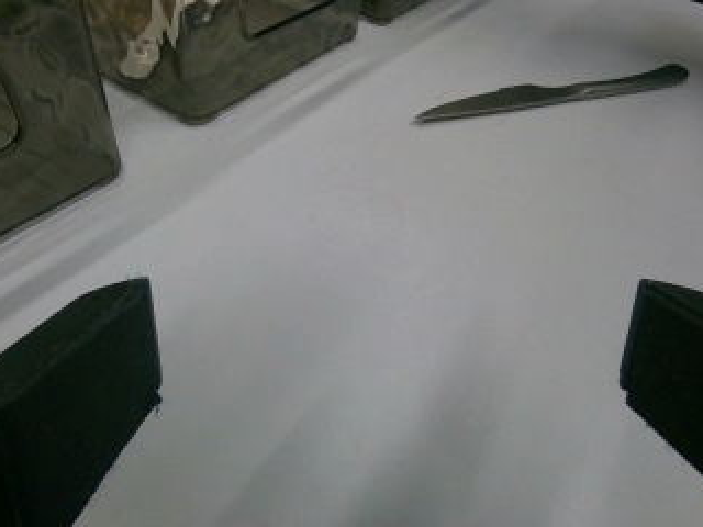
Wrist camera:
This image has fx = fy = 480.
- true distance pixel column 222, row 284 to the knife at column 552, row 93 (cm): 23.9
- true distance pixel column 444, row 36 to pixel column 225, row 343 (cm): 28.5
- true distance pixel column 310, row 385 to pixel column 495, row 139 (cm): 17.6
- true distance pixel column 686, row 503 to pixel column 299, row 25 (cm): 26.5
- viewer distance to the knife at column 552, row 93 (cm): 29.4
- pixel column 299, row 25 distance to camera (cm): 25.8
- farther of pixel column 310, row 385 and pixel column 444, row 36: pixel column 444, row 36
- distance from camera to pixel column 225, row 343 (cm): 15.4
